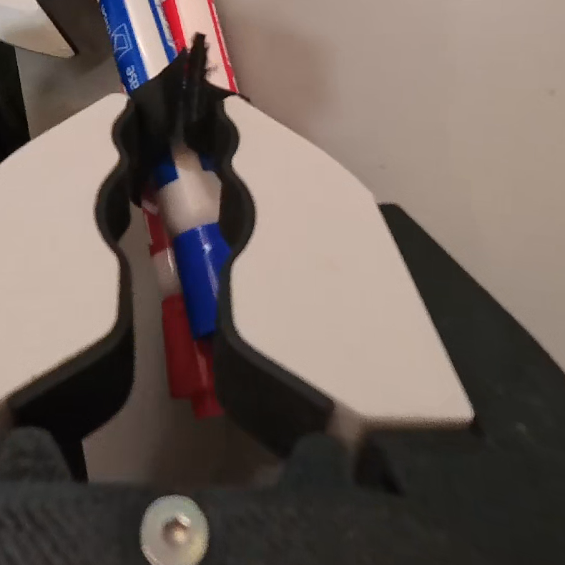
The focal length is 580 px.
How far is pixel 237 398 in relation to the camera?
8.2 cm

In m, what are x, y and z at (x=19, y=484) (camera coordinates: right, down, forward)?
(-0.025, 0.018, 0.057)

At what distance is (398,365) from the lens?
0.078 metres

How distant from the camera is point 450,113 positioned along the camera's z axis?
0.151 m

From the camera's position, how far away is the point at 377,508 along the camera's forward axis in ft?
0.203

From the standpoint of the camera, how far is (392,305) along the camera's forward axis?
0.085 meters

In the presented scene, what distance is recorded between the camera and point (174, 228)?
13.8cm

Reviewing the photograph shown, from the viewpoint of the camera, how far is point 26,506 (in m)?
0.055

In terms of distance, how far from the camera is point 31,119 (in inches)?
7.75

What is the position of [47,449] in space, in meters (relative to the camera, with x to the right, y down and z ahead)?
(-0.025, 0.016, 0.062)

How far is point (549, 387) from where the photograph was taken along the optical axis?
8.0 centimetres
